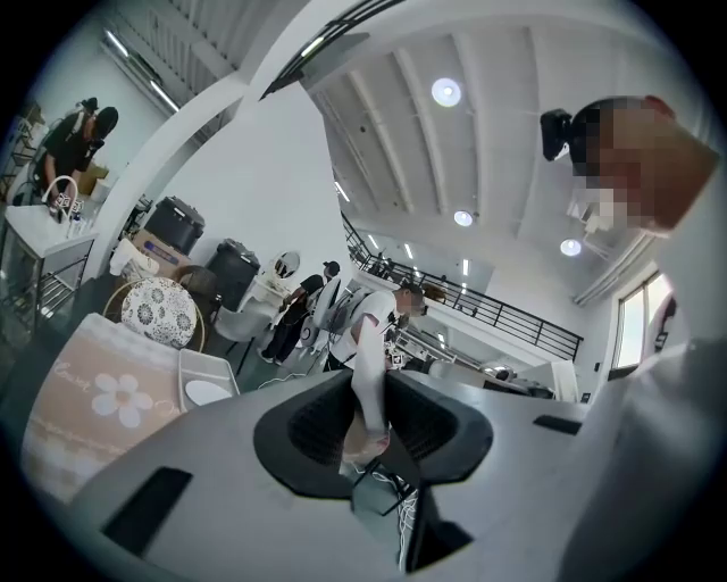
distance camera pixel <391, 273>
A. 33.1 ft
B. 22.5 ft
B. 22.5 ft
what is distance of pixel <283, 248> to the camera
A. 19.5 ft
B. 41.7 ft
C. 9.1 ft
C. 9.1 ft
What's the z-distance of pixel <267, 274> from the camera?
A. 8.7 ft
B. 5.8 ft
A. 8.7 ft
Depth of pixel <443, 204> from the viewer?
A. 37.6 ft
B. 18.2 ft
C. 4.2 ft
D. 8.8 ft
B. 18.2 ft
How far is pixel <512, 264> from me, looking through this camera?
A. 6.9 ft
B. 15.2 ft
B. 15.2 ft
